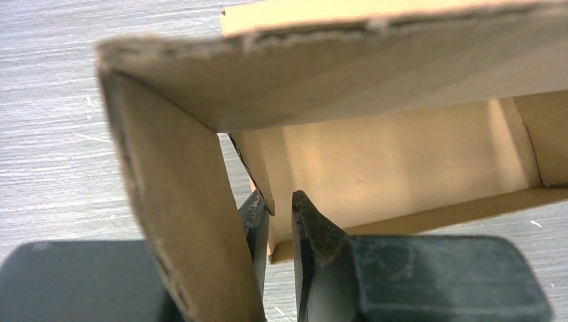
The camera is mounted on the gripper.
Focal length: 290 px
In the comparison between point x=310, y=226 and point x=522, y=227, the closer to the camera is point x=310, y=226.
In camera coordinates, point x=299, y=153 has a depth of 26.8 cm.
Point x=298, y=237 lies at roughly 8.9 cm from the camera.
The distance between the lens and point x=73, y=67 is 29.2 cm.
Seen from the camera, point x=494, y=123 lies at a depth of 26.9 cm.
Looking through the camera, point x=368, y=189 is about 26.1 cm away.
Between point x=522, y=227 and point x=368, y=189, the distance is 13.9 cm.
